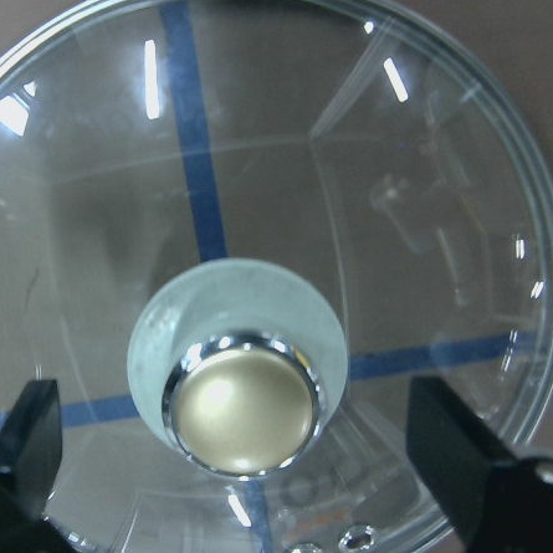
The lid @ (199,117) is how far from the camera?
1: 20.5 cm 2: 6.4 cm 3: 11.4 cm

1: 20.5 cm

For the gripper to line up with the lid @ (199,117), what vertical move in the gripper's frame is needed?
1: down by 7.5 cm 2: up by 7.5 cm

2: up by 7.5 cm

Relative to the gripper, is the lid @ (199,117) on the left?
1: No 2: Yes

2: Yes

